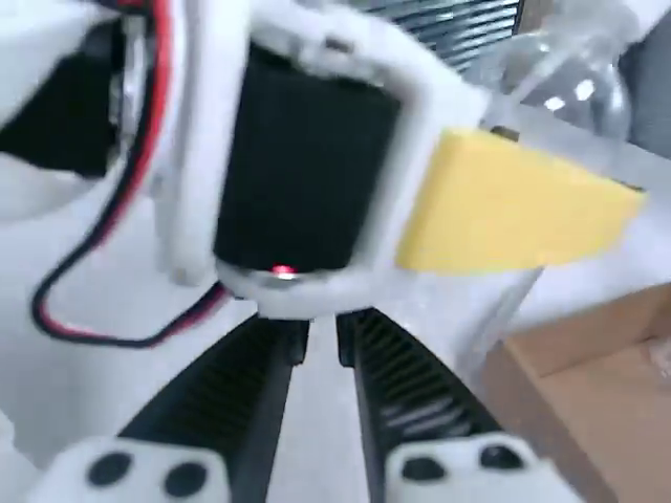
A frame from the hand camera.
- Distance between pixel [467, 376] and pixel [626, 361] please
Measure in cm.
- 10.2 cm
- How far apart, point to point, are pixel [594, 439] and pixel [307, 287] in cm?
- 22.8 cm
- Kindly provide the distance between pixel [394, 345] and pixel [216, 479]. Measure in cm.
- 5.0 cm
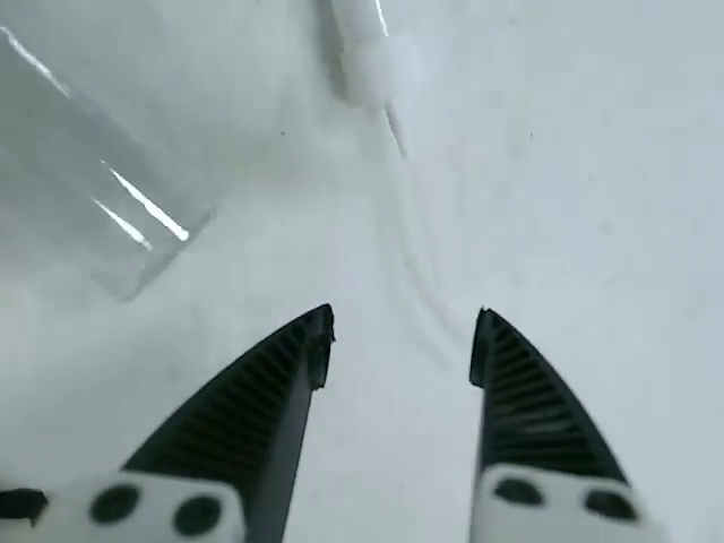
- Distance between pixel [27, 222] and pixel [653, 282] please
Measure in cm.
- 24.4 cm
- How far apart, point to point, are pixel [401, 63] and pixel [610, 286] in cm?
- 13.2 cm
- Kindly provide the distance between pixel [425, 459] and pixel [384, 303]. Measure in cm.
- 7.4 cm
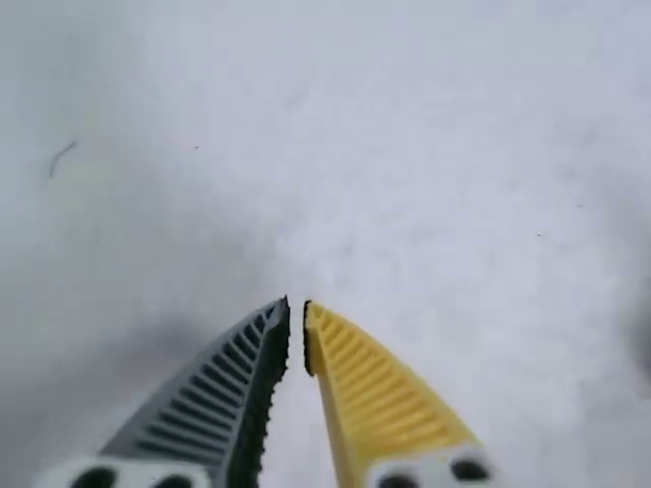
- Distance between pixel [427, 321] and pixel [183, 408] please
Measure in cm.
- 10.4 cm
- How far apart, point to point, are pixel [307, 180] and pixel [392, 186] in cm?
- 3.4 cm
- Kindly provide the distance between pixel [517, 403] and pixel [12, 333]. Measure in cm.
- 17.4 cm
